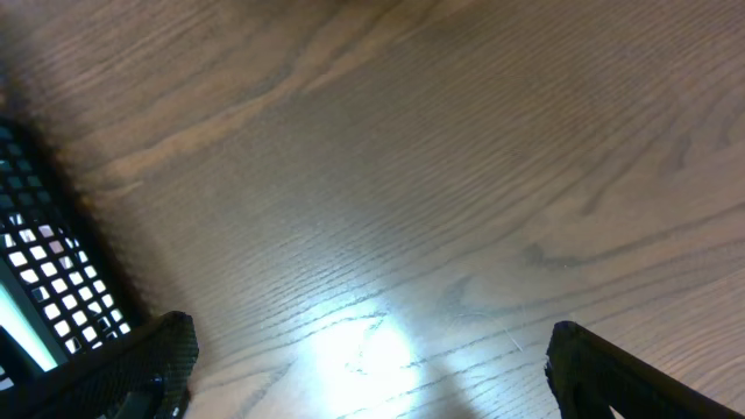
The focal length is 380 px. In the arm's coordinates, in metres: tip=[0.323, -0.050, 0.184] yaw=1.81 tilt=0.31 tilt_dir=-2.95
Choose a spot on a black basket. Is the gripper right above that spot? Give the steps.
Black basket: pixel (65, 289)
Spot straight below the gripper: (366, 222)
Error right in the picture: about -0.197 m
Error up in the picture: about -0.035 m
Picture right, in the arm's axes = (cos(yaw), sin(yaw)) = (cos(1.81), sin(1.81)) = (-0.237, 0.972)
Picture up, in the arm's axes = (-sin(yaw), cos(yaw)) = (-0.972, -0.237)
Move = error right * picture right + error up * picture up = -0.197 * (-0.237, 0.972) + (-0.035) * (-0.972, -0.237) = (0.081, -0.183) m
Goal = tip + move = (0.323, -0.050) + (0.081, -0.183) = (0.404, -0.233) m
Distance to move = sqrt(0.081^2 + (-0.183)^2) = 0.200 m
Lined up (within 0.02 m)? 0.200 >= 0.02, so no
